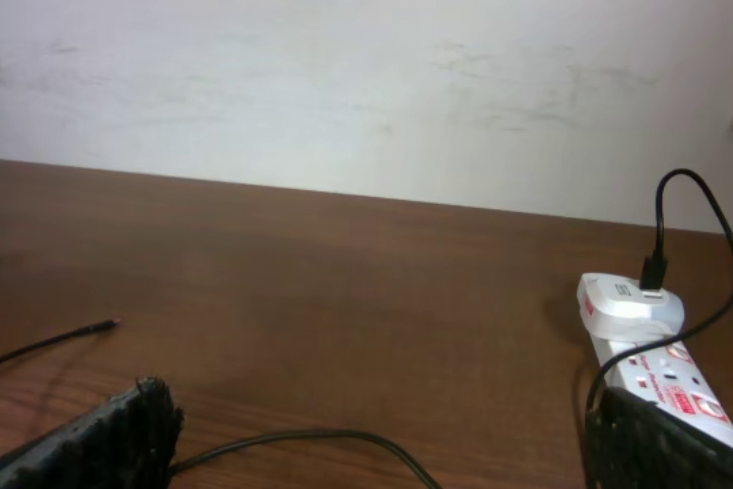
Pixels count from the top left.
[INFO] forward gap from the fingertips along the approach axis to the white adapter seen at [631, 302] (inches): 8.5
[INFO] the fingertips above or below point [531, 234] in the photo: below
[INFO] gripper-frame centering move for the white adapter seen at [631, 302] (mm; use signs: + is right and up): [+185, -109]
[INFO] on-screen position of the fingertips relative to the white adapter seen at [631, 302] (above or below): below
